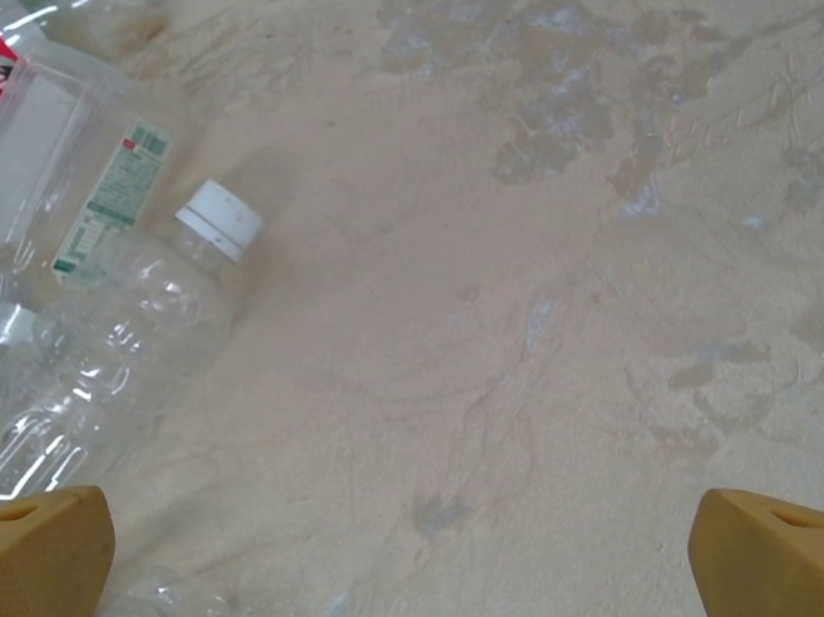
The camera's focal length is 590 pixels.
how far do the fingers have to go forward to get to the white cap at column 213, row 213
0.155 m
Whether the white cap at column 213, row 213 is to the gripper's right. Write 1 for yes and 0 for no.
0
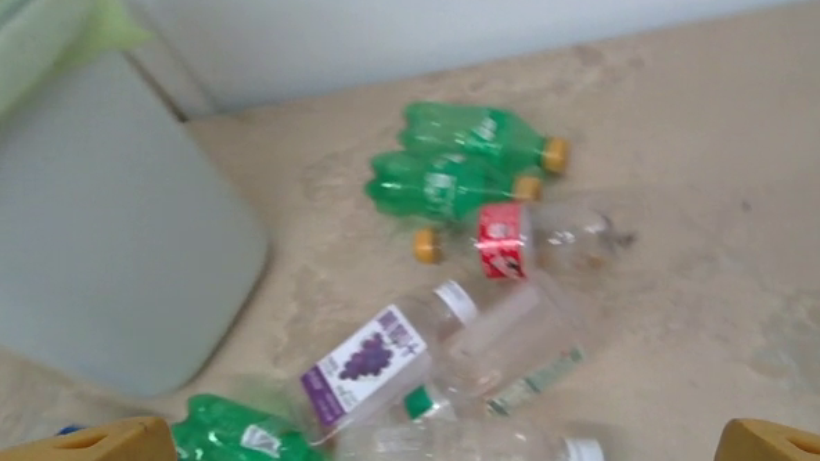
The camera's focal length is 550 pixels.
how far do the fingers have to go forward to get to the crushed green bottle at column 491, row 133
0.417 m
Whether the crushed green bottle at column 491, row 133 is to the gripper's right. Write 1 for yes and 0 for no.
1
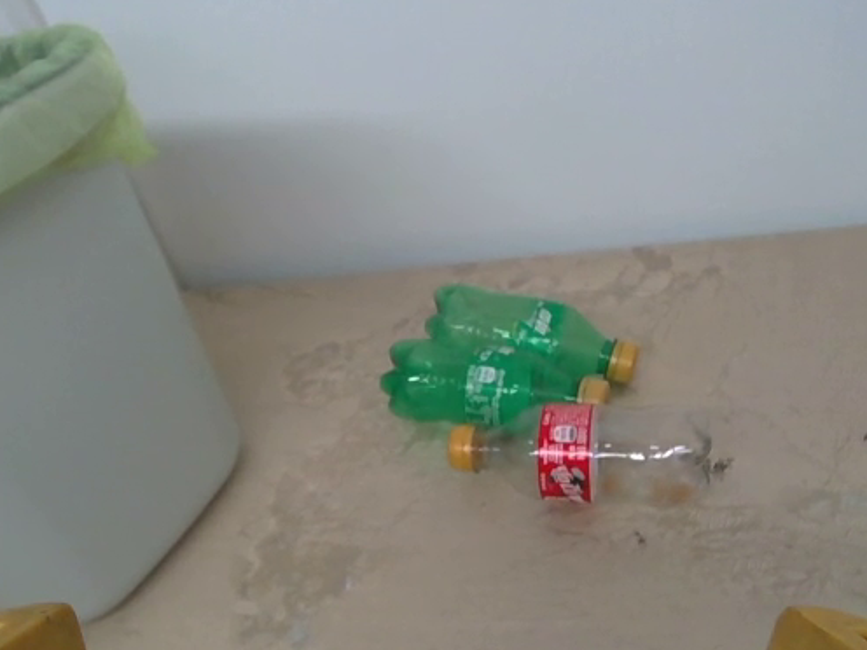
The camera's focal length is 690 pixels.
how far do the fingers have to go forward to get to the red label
0.280 m
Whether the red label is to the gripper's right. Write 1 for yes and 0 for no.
1
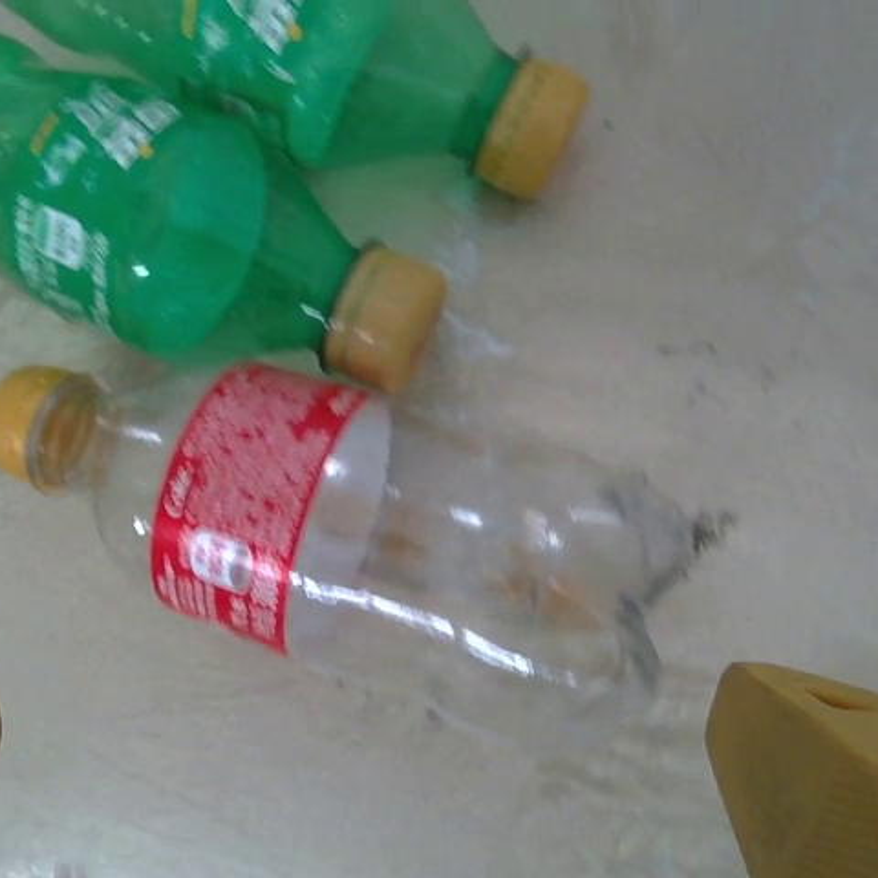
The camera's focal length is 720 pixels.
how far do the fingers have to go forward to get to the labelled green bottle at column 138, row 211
0.088 m
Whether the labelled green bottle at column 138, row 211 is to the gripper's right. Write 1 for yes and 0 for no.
0
